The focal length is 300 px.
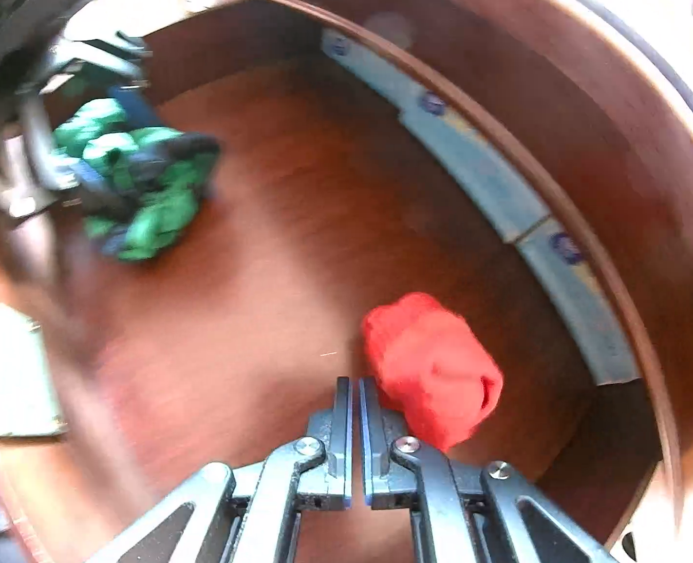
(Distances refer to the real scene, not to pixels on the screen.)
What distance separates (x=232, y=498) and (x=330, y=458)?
31 millimetres

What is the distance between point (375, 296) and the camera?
17.6 cm

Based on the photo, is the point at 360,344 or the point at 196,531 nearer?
the point at 196,531

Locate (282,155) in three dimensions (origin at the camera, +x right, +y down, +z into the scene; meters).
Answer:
(-0.048, -0.095, 0.206)

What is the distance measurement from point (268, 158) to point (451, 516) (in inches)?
8.88

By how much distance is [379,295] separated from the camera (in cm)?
17.7

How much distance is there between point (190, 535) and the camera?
39 millimetres

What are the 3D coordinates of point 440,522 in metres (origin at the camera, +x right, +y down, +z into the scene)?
(0.020, 0.051, 0.046)

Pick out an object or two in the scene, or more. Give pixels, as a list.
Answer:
- rolled red underwear [433, 367]

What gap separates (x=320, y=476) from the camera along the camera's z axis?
2.66 inches

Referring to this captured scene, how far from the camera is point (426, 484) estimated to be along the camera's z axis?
5.9cm

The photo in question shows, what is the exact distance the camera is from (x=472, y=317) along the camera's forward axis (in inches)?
7.12

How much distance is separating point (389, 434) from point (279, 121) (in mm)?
238

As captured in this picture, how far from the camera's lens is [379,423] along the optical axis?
91mm

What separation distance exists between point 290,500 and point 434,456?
41mm

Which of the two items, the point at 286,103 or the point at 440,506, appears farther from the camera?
the point at 286,103

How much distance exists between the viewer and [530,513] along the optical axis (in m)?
0.05

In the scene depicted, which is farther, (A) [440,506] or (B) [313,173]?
(B) [313,173]
